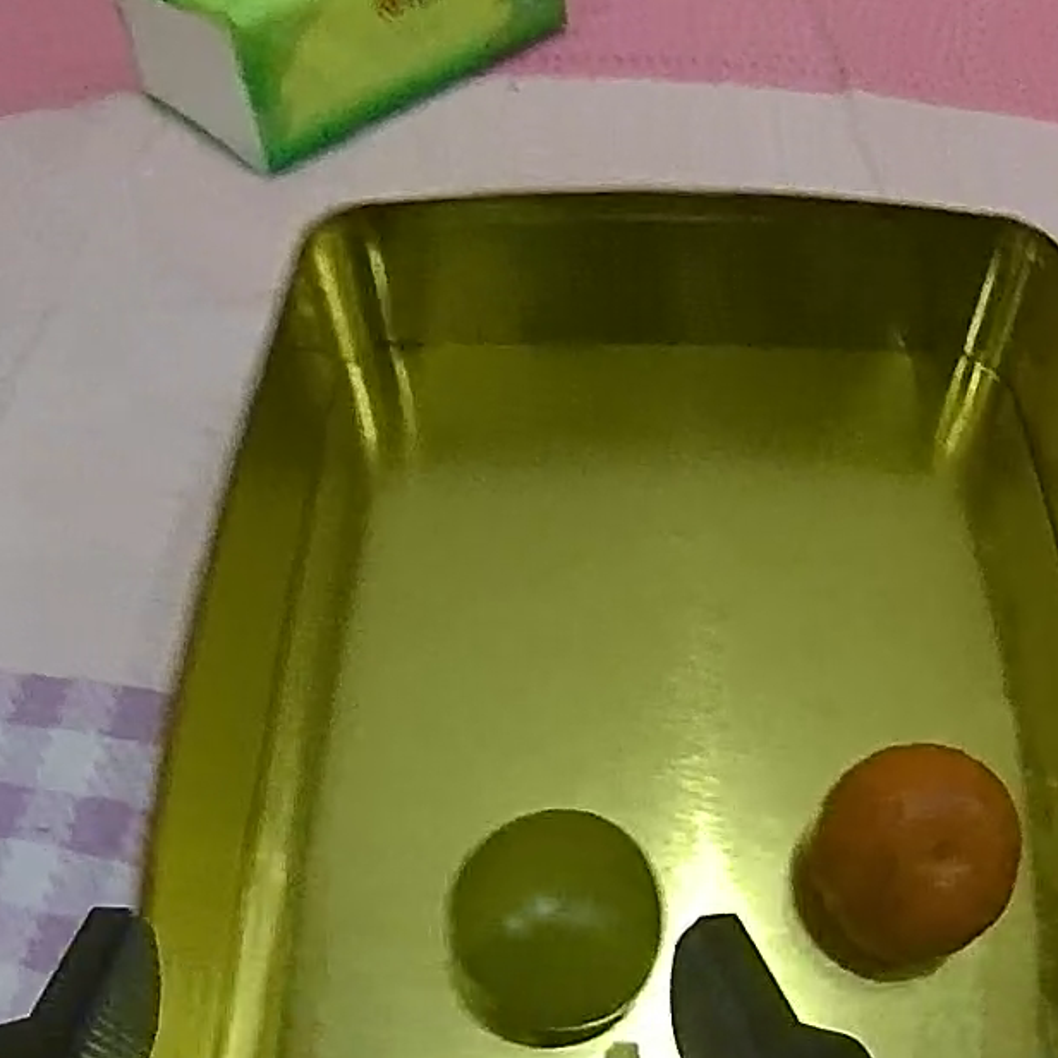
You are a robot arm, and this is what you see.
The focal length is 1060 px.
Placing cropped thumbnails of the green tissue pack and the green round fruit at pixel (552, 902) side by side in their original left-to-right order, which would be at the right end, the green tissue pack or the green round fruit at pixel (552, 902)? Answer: The green round fruit
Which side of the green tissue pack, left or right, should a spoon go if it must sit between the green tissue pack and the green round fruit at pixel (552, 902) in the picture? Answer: Right
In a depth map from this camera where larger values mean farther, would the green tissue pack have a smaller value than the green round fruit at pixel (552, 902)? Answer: No
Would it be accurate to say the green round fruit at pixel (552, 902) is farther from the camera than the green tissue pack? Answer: No
